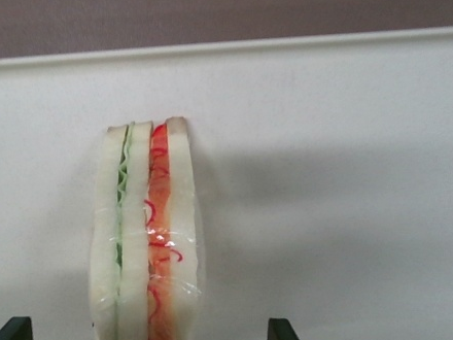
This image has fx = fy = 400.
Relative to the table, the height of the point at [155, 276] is 7.3 cm.
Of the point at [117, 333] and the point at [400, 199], the point at [400, 199] is lower.
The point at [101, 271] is 7.1 cm above the table.
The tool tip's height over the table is 9.0 cm.
